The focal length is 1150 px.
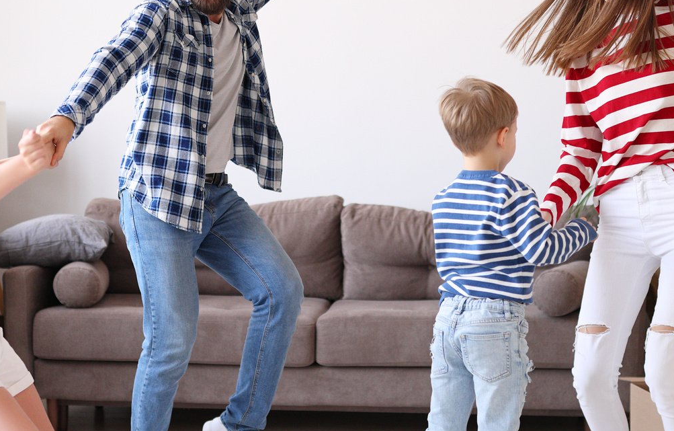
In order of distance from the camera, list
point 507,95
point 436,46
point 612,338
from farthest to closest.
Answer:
1. point 436,46
2. point 612,338
3. point 507,95

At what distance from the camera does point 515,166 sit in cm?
447

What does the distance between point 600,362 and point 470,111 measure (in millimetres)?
763

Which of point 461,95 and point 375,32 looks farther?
point 375,32

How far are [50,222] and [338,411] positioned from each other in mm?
1239

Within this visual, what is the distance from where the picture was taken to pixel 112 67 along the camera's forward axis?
2.44 meters

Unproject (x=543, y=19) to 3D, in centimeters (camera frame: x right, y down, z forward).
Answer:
(54, -52, 304)

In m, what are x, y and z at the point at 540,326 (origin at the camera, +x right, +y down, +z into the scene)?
(0.63, 0.34, 3.61)

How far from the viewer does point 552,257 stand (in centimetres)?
229

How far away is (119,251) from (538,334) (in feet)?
5.12

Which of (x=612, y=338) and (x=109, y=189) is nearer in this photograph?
(x=612, y=338)

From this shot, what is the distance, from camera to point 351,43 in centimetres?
454

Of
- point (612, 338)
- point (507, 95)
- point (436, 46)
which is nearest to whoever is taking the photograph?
point (507, 95)

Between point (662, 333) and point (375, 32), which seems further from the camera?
point (375, 32)

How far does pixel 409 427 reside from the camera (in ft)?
13.0

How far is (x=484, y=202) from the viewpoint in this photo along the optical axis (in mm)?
2272

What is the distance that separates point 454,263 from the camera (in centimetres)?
232

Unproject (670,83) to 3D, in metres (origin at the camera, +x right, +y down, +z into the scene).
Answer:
(0.73, -0.29, 2.54)

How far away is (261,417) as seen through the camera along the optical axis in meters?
2.98

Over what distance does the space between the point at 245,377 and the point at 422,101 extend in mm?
1852

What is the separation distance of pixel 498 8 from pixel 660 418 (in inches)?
83.8

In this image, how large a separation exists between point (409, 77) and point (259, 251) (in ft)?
5.97

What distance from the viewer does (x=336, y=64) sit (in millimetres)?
4552
